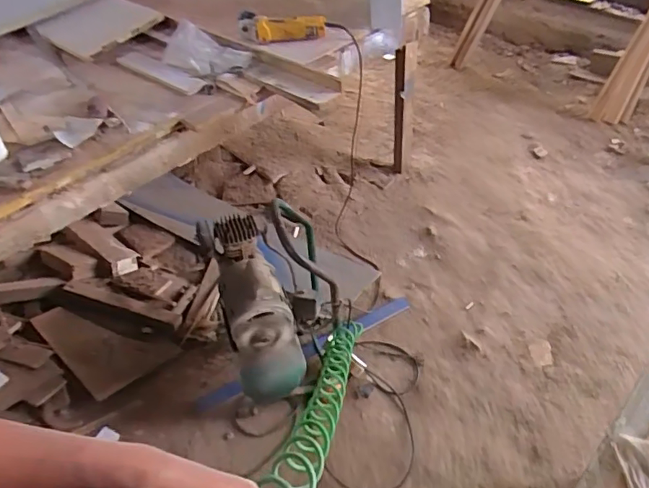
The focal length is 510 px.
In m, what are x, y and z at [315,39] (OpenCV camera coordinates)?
(-0.022, -0.614, 1.563)

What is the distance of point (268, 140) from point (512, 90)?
1353mm

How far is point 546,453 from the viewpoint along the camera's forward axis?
1419mm

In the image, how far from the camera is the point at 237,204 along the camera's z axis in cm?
221.0

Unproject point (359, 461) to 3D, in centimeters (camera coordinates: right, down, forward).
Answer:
(10.7, 62.6, 147.5)

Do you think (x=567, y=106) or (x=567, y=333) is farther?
(x=567, y=106)

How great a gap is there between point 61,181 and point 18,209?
96 millimetres

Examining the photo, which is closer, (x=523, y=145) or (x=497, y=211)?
(x=497, y=211)

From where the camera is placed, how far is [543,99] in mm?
2509

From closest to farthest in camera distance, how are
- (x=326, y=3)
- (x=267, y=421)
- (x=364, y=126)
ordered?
(x=267, y=421)
(x=326, y=3)
(x=364, y=126)

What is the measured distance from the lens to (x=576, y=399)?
58.67 inches

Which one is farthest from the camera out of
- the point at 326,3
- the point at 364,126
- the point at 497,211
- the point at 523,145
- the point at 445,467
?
the point at 364,126

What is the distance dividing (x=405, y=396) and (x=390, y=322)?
0.908 feet

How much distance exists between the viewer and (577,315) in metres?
1.718

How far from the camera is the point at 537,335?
5.513 ft

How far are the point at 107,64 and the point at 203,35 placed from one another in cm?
27.4

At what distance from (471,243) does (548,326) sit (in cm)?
49.6

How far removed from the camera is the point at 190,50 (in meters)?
1.529

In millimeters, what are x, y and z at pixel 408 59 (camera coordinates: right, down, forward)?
(323, -699, 1931)

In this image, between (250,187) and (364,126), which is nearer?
(250,187)

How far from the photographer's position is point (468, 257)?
6.521ft

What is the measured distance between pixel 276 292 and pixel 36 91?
86.6cm

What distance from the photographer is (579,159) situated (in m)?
2.293
